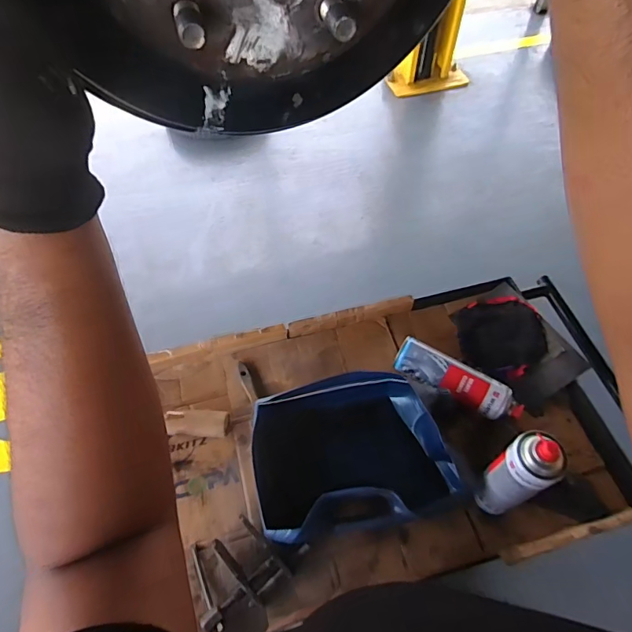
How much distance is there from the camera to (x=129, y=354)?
10.56 inches

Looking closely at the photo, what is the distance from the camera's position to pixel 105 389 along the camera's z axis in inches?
10.13

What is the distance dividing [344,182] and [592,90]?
229.7 centimetres

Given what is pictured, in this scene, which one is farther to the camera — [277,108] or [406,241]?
[406,241]

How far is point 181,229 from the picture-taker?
2460mm

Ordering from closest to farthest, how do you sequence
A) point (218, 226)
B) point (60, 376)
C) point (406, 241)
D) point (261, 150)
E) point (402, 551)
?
point (60, 376)
point (402, 551)
point (406, 241)
point (218, 226)
point (261, 150)

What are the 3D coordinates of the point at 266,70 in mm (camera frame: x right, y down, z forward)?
(-25, -125, 232)

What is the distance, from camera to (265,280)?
216.3 cm

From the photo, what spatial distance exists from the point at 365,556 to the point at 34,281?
0.658 metres

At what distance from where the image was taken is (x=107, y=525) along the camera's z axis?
10.75 inches

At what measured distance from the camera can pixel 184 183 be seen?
8.411ft

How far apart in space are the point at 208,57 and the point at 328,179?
232.2cm

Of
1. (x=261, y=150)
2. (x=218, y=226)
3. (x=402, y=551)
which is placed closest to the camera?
(x=402, y=551)

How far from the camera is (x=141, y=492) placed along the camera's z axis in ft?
0.939

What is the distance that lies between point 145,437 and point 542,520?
71.0 centimetres

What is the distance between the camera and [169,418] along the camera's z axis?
79.6 centimetres

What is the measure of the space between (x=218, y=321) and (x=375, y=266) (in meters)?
0.753

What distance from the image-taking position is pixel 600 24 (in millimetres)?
195

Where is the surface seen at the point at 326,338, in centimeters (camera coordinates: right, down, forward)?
(2.1, 4.4, 89.3)

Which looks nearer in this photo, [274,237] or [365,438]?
[365,438]

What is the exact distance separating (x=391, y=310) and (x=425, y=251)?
3.855 ft

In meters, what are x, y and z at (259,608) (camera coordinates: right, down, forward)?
(-0.082, 0.422, 0.662)

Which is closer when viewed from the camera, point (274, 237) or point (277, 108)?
point (277, 108)
